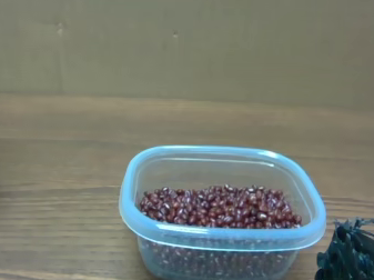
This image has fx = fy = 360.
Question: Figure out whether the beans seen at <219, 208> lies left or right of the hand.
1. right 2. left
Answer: 1

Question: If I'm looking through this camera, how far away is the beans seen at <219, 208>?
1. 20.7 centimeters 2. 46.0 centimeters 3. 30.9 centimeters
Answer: 3

